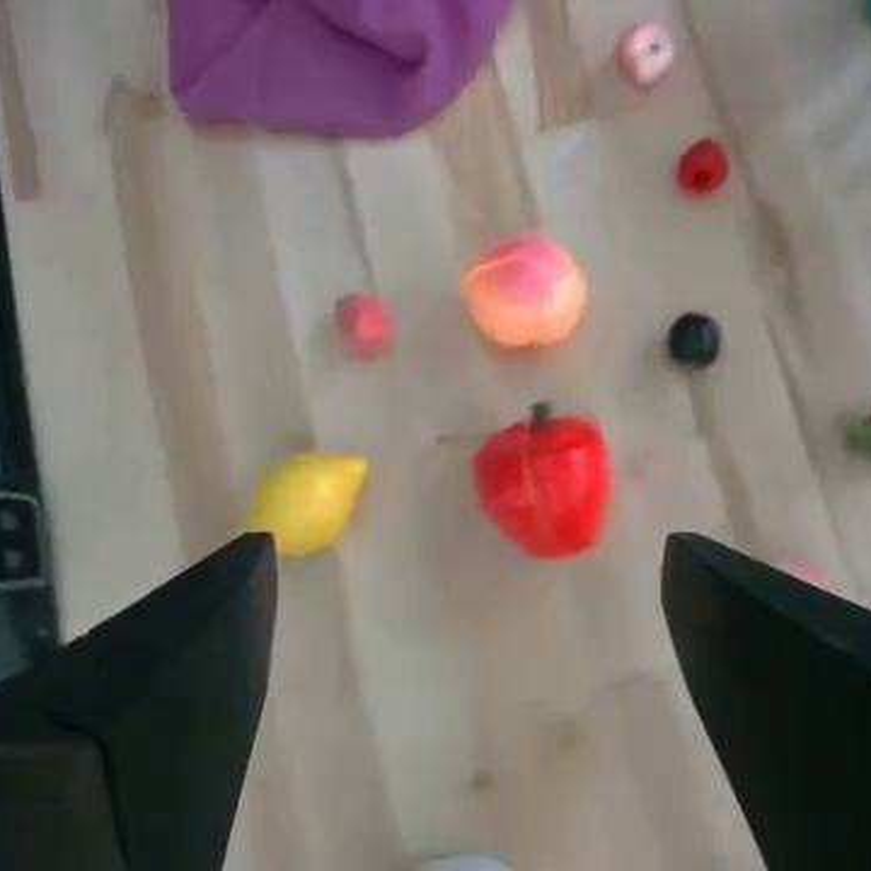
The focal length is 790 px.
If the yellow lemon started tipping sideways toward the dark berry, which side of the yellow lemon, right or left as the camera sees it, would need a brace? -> Right
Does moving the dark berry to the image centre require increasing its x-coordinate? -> No
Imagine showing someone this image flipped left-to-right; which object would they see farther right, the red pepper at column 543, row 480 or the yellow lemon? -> The yellow lemon
